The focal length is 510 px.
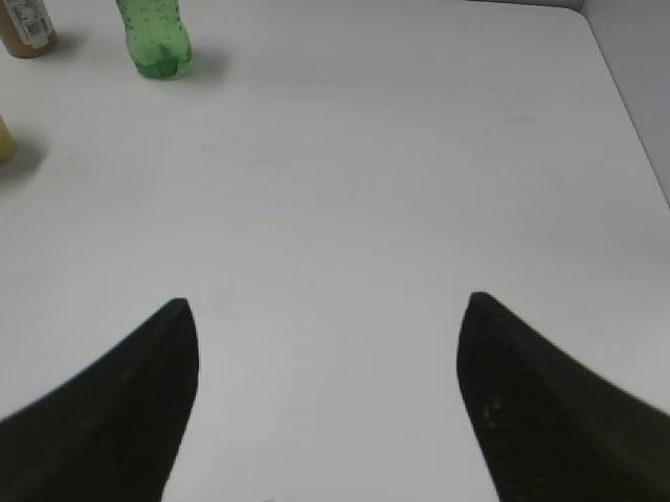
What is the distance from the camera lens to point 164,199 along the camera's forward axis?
1.382ft

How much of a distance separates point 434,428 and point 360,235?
15.3 centimetres

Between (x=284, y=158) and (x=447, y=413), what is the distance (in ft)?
0.821

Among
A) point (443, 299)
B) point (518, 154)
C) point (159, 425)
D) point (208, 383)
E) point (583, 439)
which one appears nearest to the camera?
point (583, 439)

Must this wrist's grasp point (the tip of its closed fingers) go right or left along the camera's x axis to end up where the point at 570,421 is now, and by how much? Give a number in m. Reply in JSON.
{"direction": "right", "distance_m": 0.034}

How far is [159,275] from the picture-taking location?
378 mm

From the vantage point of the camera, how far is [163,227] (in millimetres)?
404

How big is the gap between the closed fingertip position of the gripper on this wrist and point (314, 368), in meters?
0.230

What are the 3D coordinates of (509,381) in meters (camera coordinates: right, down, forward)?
(0.032, 0.027, 0.095)

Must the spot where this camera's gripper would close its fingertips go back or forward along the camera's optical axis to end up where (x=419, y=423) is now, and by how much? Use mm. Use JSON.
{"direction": "forward", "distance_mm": 203}

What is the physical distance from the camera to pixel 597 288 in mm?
390

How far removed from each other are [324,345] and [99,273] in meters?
0.173

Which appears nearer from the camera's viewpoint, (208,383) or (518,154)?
(208,383)

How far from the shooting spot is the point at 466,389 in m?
0.117

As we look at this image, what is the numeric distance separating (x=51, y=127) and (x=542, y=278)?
1.435 feet

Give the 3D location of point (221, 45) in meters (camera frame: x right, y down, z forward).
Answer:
(-0.123, -0.198, 0.549)

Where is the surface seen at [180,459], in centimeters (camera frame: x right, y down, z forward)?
(-9.2, 13.4, 30.4)

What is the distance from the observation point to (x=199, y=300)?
0.367m

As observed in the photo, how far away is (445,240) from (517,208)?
0.074 m

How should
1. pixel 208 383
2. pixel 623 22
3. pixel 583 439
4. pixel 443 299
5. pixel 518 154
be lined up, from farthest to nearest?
pixel 623 22
pixel 518 154
pixel 443 299
pixel 208 383
pixel 583 439

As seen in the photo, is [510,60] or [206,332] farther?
[510,60]

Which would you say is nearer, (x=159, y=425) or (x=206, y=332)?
(x=159, y=425)

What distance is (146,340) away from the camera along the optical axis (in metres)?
0.096

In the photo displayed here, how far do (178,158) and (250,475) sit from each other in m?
0.268

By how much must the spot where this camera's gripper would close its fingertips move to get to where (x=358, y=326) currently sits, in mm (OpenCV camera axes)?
(16, 41, 240)

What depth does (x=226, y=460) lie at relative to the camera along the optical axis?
1.002 feet

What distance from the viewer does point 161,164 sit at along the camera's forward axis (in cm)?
44.4
